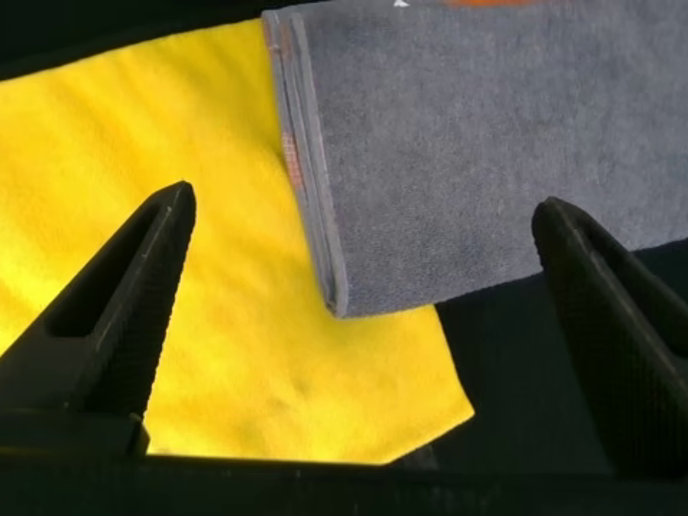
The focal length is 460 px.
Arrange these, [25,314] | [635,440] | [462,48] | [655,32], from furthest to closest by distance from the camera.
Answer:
[655,32] → [462,48] → [25,314] → [635,440]

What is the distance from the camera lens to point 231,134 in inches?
10.02

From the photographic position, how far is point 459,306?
0.962 feet

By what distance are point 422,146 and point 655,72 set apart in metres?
0.177

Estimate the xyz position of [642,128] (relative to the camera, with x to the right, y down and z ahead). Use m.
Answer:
(0.196, -0.085, 0.315)

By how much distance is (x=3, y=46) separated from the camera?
0.748ft

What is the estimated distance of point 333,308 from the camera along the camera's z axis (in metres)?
0.258

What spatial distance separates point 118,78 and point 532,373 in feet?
0.996

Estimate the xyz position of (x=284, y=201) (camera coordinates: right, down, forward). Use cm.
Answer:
(-3.4, -3.2, 26.3)

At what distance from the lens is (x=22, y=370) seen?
0.069m

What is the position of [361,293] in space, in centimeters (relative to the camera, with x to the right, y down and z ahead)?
(1.0, 1.9, 25.9)

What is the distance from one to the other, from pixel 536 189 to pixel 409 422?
16.4 cm

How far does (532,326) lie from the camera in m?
0.306

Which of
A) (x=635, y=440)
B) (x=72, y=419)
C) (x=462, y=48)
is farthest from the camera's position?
(x=462, y=48)

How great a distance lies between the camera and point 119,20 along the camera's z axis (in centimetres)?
24.1

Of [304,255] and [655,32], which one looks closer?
[304,255]

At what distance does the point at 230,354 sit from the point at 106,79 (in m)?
0.164

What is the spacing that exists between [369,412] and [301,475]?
23.5cm

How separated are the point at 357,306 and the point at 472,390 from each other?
3.87 inches

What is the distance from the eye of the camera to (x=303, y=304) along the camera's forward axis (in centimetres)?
26.7

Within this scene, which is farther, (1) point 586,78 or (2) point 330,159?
(1) point 586,78

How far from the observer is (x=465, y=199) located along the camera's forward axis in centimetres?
28.2

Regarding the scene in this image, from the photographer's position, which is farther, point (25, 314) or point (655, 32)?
point (655, 32)
